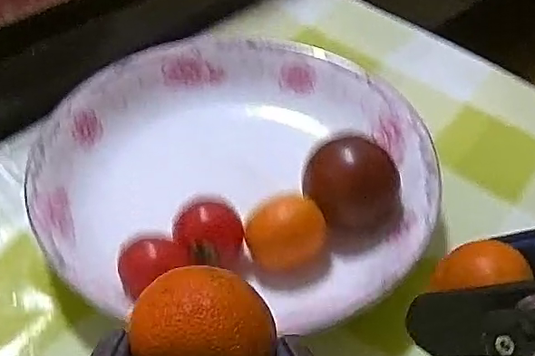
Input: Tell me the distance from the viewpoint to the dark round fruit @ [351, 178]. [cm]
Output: In camera coordinates, the dark round fruit @ [351, 178] has a depth of 27.3 centimetres.
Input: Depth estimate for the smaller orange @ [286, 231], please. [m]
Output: In this image, the depth of the smaller orange @ [286, 231] is roughly 0.268 metres.
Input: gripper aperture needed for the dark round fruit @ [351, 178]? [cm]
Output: Width-wise, the dark round fruit @ [351, 178] comes in at 3.7 centimetres.
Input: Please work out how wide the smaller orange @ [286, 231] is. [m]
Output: To fit around the smaller orange @ [286, 231], the fingers should spread 0.033 metres.
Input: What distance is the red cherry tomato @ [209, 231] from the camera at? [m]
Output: From the lens, the red cherry tomato @ [209, 231] is about 0.268 metres away.
